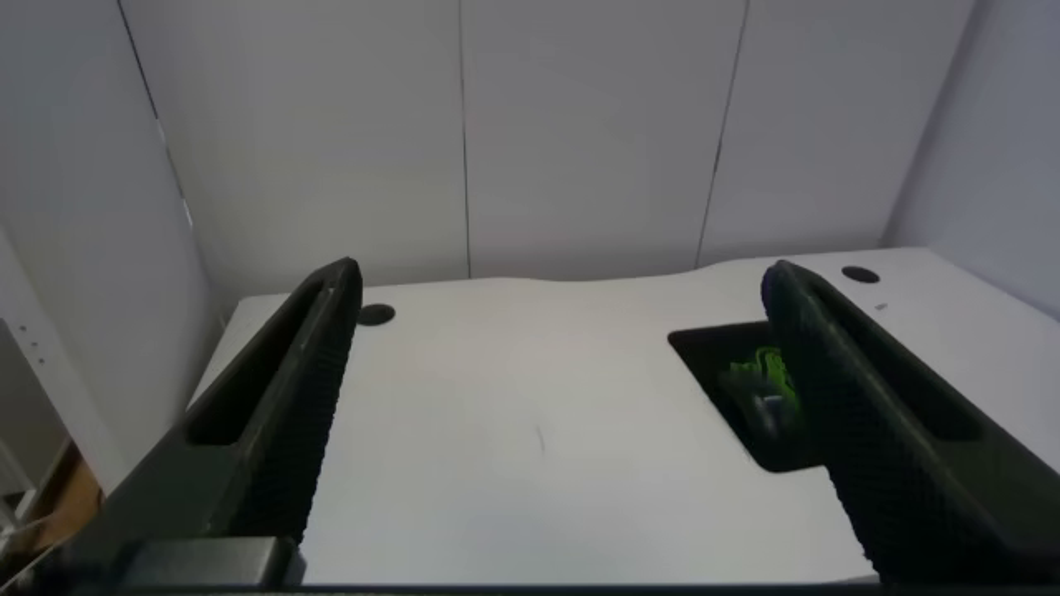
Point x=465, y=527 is zero centimetres above the table.
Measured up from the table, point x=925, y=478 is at thirty-seven centimetres.
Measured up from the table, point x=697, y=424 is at zero centimetres.
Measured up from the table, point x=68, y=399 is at twelve centimetres.
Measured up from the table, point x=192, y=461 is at thirty-seven centimetres.
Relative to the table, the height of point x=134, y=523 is thirty-seven centimetres.
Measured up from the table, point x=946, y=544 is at thirty-seven centimetres.
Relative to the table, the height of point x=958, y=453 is thirty-seven centimetres.
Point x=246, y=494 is thirty-seven centimetres above the table.
